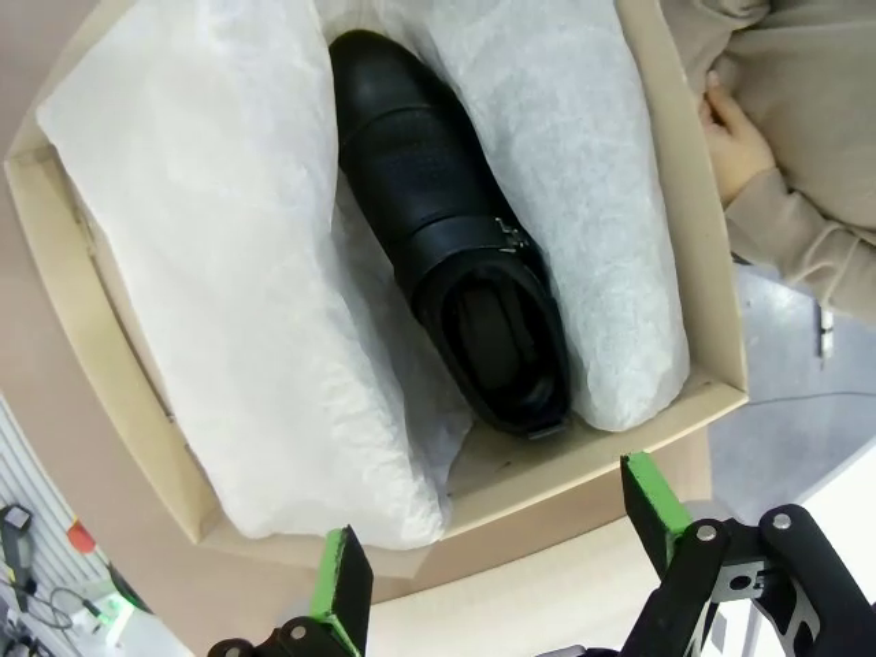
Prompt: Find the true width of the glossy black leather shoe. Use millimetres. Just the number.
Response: 67

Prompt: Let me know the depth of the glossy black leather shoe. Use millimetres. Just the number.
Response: 236

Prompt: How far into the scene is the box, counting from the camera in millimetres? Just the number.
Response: 283

